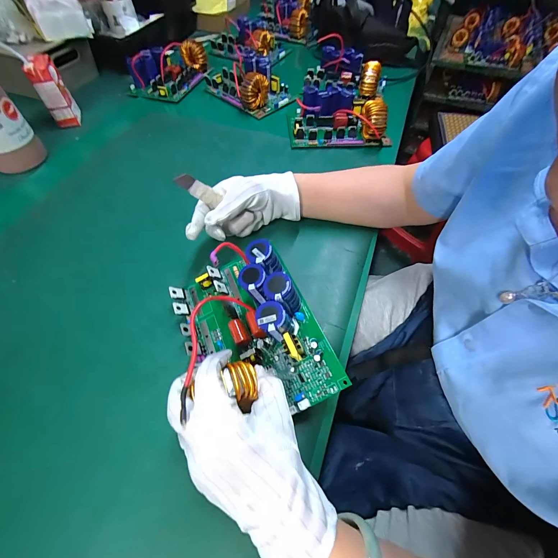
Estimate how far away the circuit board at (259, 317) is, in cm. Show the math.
Edges: (250, 243), (249, 412)
Physical size ≈ 17.7 cm
Size in the image = √((250 − 249)² + (412 − 243)²) = 169 px
Focal length ≈ 280 px
Distance = focal length × physical size ÷ size in the image = 280 × 17.7 ÷ 169 = 29.3 cm
